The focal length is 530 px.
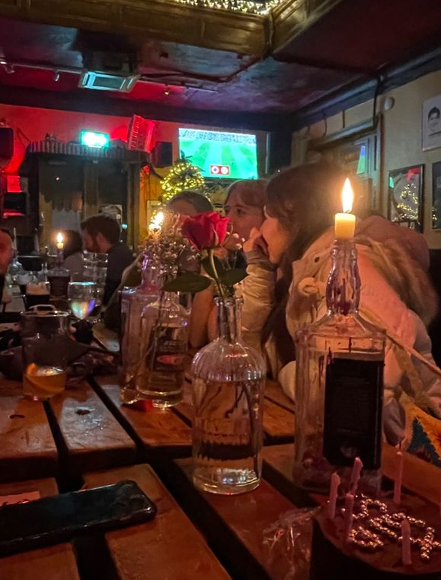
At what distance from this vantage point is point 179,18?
2058 mm

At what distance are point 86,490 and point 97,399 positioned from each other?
37 cm

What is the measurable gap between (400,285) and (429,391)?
0.74ft

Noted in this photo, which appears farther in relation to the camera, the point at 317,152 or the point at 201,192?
the point at 317,152

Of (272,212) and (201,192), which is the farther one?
(272,212)

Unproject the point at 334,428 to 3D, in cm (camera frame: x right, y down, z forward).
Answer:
(13, 16, 62)

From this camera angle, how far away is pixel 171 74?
1222 mm

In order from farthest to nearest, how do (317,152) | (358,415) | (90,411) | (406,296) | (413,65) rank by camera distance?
(413,65) > (317,152) > (406,296) > (90,411) > (358,415)

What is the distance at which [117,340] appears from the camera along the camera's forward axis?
4.83 ft

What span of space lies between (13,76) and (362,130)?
1.19m

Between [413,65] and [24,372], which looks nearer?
[24,372]

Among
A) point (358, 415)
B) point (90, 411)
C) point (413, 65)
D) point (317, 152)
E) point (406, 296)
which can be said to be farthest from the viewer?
point (413, 65)

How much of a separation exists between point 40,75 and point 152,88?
0.24 meters

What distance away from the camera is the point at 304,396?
2.16ft

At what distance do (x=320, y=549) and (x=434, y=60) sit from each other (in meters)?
2.25

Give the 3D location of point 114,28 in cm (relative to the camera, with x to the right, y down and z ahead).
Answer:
(-37, -92, 186)

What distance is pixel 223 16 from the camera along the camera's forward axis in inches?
79.0

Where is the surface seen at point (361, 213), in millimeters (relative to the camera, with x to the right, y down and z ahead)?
(366, -198, 1380)

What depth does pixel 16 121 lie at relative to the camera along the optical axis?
0.99 m

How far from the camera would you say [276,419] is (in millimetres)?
935

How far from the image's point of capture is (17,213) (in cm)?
93

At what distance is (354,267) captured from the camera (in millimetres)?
641

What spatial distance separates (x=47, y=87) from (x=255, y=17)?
172 cm
